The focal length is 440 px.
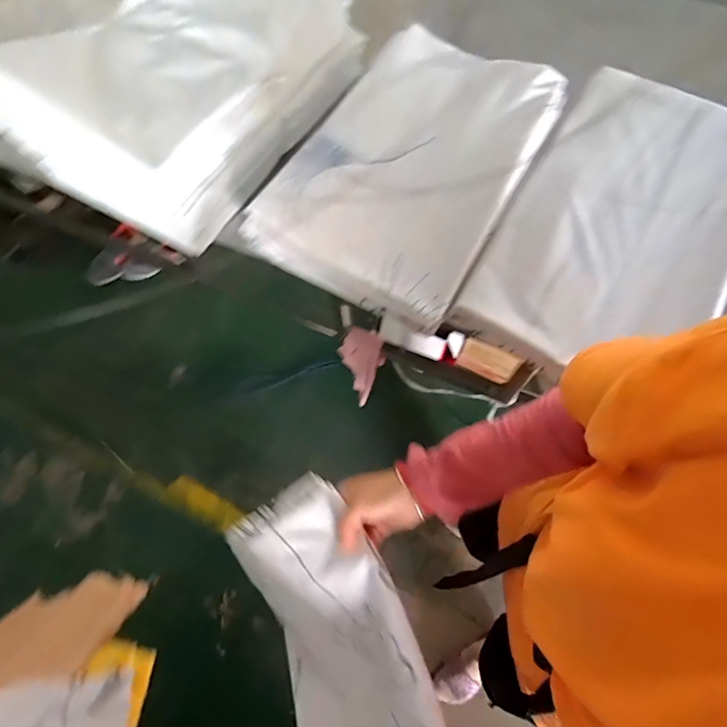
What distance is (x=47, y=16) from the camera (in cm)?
92.3

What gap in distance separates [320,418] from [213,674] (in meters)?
0.743

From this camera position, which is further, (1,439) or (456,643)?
(1,439)

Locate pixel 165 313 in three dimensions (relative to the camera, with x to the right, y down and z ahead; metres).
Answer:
(-0.681, -0.173, 1.529)

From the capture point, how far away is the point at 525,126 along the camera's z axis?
853 mm

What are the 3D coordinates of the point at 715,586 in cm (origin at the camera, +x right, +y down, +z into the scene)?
(15.9, 10.1, 20.1)

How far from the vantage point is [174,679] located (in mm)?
1132

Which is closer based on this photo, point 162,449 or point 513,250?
point 513,250

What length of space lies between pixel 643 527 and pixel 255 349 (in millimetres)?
1324

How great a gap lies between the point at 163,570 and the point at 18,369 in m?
0.802

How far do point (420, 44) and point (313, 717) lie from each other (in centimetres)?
112.9

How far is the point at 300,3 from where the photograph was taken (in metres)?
0.756

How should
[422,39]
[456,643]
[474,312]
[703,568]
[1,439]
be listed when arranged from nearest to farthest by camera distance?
[703,568] < [474,312] < [422,39] < [456,643] < [1,439]

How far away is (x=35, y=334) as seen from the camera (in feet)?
4.835

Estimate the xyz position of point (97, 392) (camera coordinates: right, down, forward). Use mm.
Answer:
(-877, 97, 1469)

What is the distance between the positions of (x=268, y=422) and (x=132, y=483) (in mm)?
440

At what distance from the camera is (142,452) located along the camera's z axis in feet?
4.663

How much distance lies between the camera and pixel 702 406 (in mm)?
212

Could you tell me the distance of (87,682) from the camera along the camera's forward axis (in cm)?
56.0

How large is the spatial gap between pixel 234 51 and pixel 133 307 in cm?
101.8

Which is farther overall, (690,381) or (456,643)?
(456,643)

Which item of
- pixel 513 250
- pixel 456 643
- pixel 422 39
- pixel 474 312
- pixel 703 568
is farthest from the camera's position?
pixel 456 643

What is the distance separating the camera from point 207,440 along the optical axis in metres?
1.432
